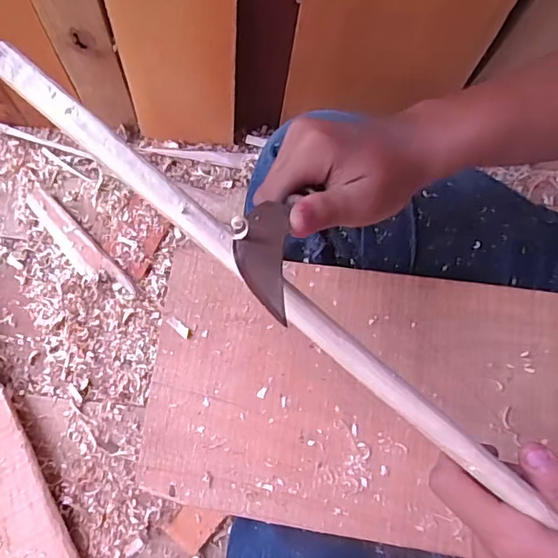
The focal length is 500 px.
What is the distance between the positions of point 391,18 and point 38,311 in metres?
0.479

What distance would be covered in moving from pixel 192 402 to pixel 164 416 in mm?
24

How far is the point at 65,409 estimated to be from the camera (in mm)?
549

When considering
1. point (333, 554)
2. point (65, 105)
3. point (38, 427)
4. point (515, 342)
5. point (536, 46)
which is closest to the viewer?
point (65, 105)

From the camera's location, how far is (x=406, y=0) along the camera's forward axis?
40.8 centimetres

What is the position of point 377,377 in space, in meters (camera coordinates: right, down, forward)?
(0.045, 0.046, 0.238)

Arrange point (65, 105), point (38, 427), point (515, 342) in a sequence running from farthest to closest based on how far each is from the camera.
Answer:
point (38, 427) > point (515, 342) > point (65, 105)

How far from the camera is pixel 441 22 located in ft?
1.396

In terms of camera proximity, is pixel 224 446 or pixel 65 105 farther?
pixel 224 446

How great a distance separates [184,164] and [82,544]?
45.5 cm

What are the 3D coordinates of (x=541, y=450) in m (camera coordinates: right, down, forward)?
(0.127, 0.084, 0.257)

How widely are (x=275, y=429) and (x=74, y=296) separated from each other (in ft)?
1.075

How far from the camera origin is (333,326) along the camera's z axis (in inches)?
9.10

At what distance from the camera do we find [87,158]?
0.607 metres

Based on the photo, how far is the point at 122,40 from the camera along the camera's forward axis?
0.473 m

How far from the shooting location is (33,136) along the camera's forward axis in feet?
1.969

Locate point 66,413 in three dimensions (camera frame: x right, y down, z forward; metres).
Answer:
(-0.243, 0.154, 0.548)

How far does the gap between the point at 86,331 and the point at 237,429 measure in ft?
0.919

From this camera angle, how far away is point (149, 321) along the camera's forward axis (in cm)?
58.4

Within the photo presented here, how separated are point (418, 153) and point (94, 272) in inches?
16.04

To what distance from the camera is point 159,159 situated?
0.625 metres

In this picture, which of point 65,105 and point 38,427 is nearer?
point 65,105

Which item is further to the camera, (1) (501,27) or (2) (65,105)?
(1) (501,27)
